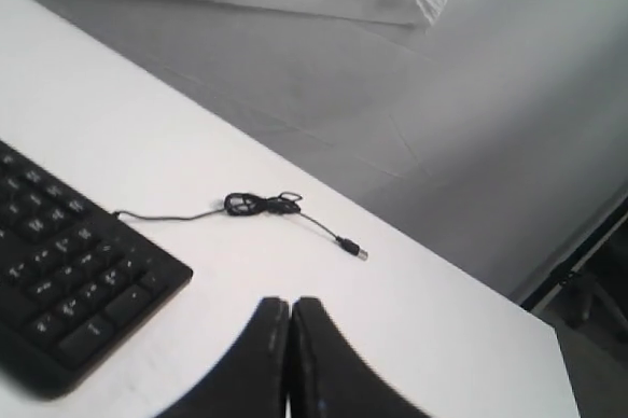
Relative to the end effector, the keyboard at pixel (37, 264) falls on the left.
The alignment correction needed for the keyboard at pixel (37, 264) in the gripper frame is 142 mm to the left and 63 mm down.
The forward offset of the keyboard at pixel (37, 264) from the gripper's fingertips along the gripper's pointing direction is 183 mm.
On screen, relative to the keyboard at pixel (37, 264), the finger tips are lower.
